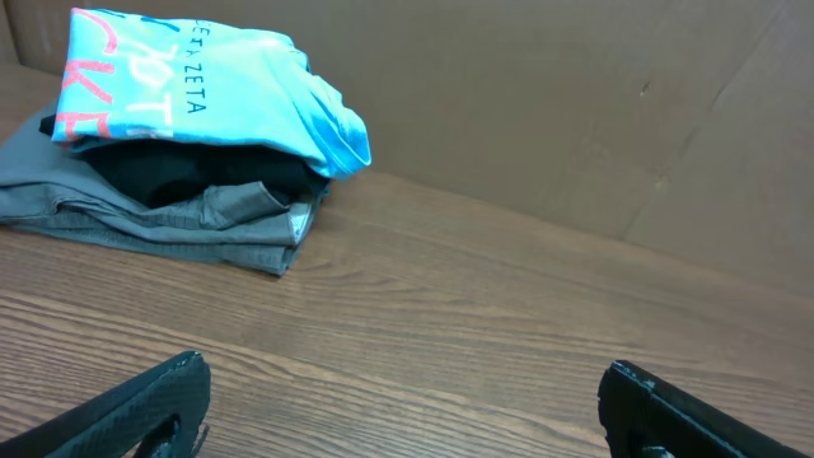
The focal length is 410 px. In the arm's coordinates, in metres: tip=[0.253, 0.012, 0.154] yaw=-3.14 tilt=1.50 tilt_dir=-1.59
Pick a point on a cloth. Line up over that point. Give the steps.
Cloth: pixel (185, 80)
Spot straight below the gripper: below the picture
Gap right in the picture ~ -0.182 m
Gap up in the picture ~ 0.293 m
Picture right, in the arm's axes = (cos(yaw), sin(yaw)) = (cos(-3.14), sin(-3.14)) = (-1.000, -0.002)
Picture up, in the arm's axes = (-sin(yaw), cos(yaw)) = (0.002, -1.000)
Move = gap right * picture right + gap up * picture up = -0.182 * (-1.000, -0.002) + 0.293 * (0.002, -1.000) = (0.183, -0.293) m
Goal = tip + move = (0.253, 0.012) + (0.183, -0.293) = (0.436, -0.281) m
Length of the move = sqrt(0.183**2 + (-0.293)**2) = 0.345 m
Lined up before the move (within 0.02 m)? 0.345 >= 0.02, so no
